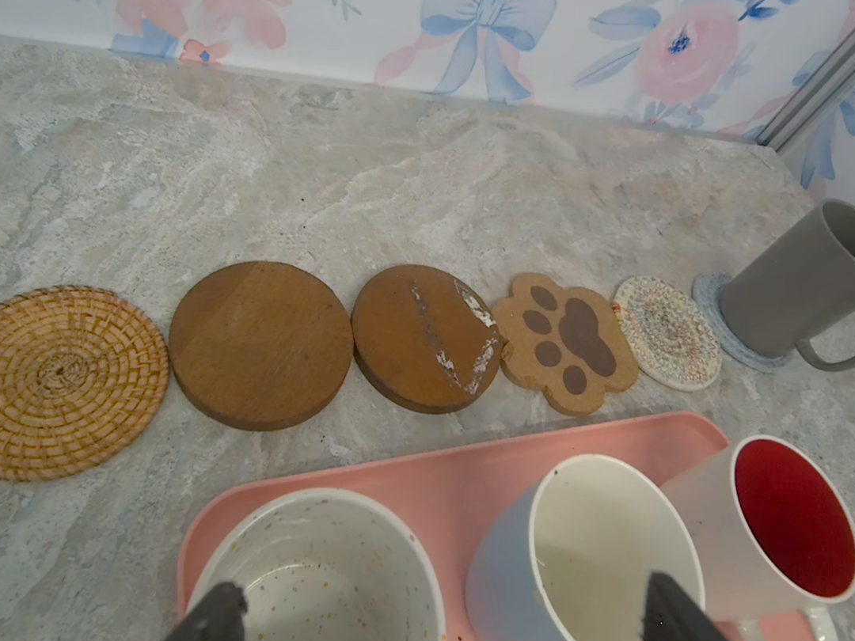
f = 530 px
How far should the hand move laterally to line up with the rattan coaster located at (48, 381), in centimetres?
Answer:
20.2 cm to the left
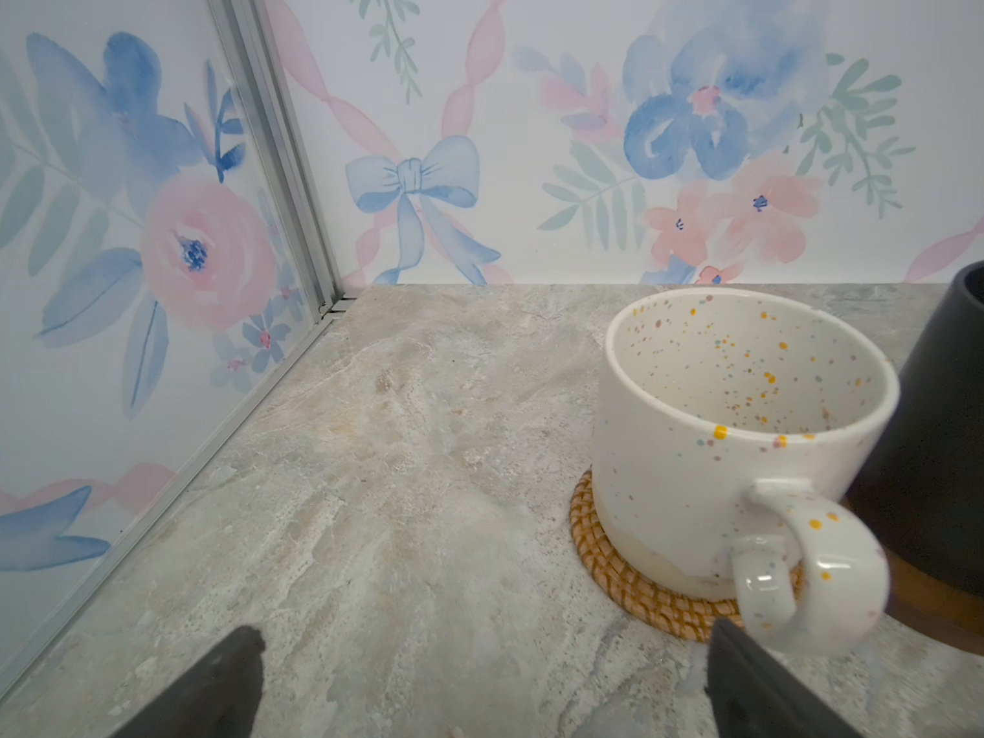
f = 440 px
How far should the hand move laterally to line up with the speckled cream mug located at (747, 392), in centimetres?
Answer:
12.0 cm to the right
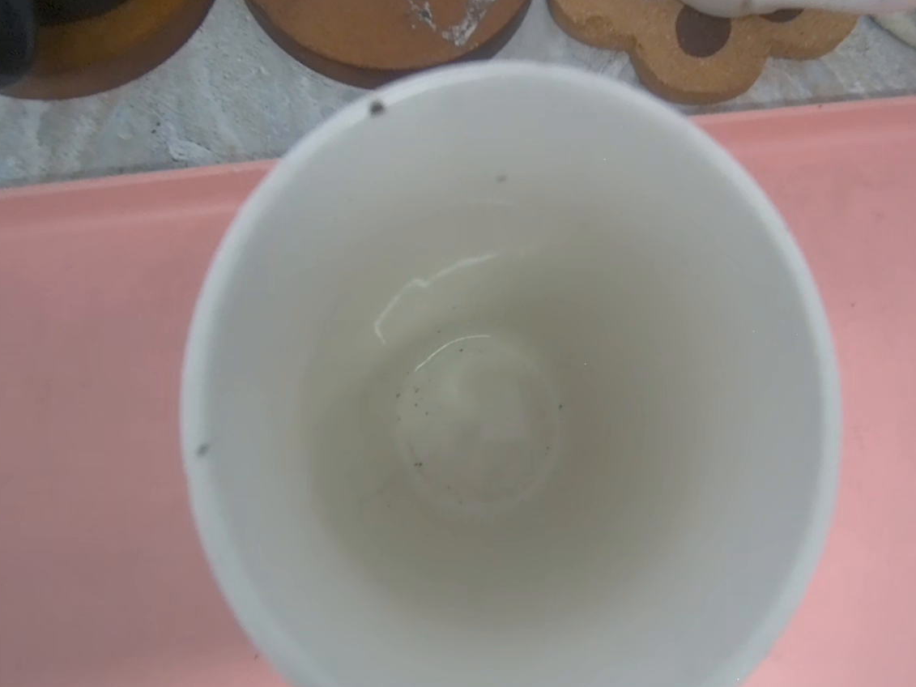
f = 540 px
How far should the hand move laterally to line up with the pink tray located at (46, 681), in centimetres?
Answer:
12.5 cm to the left
